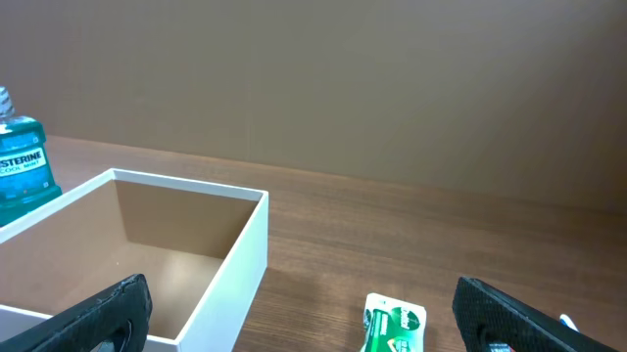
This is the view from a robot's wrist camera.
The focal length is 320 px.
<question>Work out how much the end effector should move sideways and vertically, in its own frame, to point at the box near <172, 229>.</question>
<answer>left by 16.6 cm and down by 14.5 cm</answer>
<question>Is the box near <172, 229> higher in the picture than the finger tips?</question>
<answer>yes</answer>
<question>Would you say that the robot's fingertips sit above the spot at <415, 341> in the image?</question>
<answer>yes</answer>
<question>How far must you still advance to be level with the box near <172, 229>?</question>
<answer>24.4 cm</answer>
